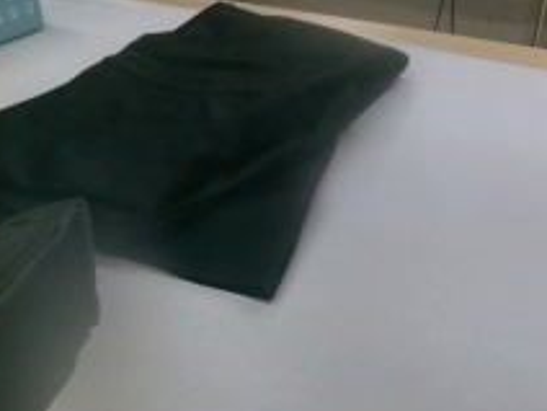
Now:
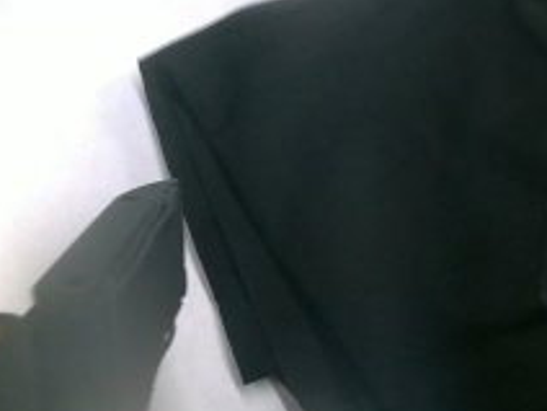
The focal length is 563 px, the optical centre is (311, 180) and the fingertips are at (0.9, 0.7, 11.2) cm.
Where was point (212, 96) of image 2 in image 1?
out of view
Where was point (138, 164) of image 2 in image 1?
out of view
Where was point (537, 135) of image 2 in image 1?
[159, 107]
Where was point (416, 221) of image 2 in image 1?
[106, 152]
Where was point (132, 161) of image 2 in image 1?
out of view
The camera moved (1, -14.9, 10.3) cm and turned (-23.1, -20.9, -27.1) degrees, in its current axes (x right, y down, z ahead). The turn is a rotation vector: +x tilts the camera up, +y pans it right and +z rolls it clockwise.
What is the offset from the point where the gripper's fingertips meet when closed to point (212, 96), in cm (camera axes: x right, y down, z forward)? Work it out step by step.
Same point in image 1: out of view, so can't triangulate
Depth by eye ≈ 16.8 cm
Right of the camera = (x - centre x) * depth / focal length = (212 - 311) * 16.8 / 563 = -3.0 cm
Down from the camera = (y - centre y) * depth / focal length = (96 - 180) * 16.8 / 563 = -2.5 cm
From the fingertips = (right, down, depth) - fingertips = (-3.0, -2.5, 16.8) - (0.9, 0.7, 11.2) = (-3.9, -3.2, 5.6) cm
Between the fingers? no
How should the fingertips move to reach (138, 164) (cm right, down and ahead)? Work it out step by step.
Same point in image 1: out of view, so can't triangulate
Depth by eye ≈ 17.4 cm
Right of the camera = (x - centre x) * depth / focal length = (138 - 311) * 17.4 / 563 = -5.3 cm
Down from the camera = (y - centre y) * depth / focal length = (164 - 180) * 17.4 / 563 = -0.5 cm
From the fingertips = (right, down, depth) - fingertips = (-5.3, -0.5, 17.4) - (0.9, 0.7, 11.2) = (-6.2, -1.2, 6.2) cm
Between the fingers? no
